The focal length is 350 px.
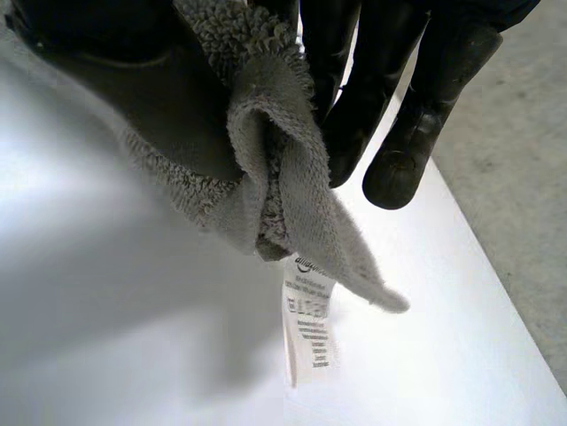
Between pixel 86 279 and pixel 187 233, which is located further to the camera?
pixel 187 233

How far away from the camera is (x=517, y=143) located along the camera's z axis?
57.0cm

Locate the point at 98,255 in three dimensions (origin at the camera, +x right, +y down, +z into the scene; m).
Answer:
(-0.093, 0.023, 0.178)

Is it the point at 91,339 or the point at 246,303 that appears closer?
the point at 91,339

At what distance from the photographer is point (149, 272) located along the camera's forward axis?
19.0 cm

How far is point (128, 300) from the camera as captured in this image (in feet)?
0.58

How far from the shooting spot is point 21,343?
14.4cm

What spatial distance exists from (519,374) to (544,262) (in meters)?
0.20

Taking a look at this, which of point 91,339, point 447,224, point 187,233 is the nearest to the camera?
point 91,339

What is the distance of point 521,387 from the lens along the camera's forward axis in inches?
18.58

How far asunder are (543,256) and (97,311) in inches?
26.12

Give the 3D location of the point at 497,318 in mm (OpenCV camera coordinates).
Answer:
(330, 164, 526)

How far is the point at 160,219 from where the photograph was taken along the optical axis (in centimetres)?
20.8

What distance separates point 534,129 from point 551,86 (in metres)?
0.07

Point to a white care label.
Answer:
(306, 324)

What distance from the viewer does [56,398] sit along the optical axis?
14.4cm

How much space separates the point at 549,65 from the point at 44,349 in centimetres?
69.8

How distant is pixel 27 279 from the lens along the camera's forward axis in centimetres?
15.4
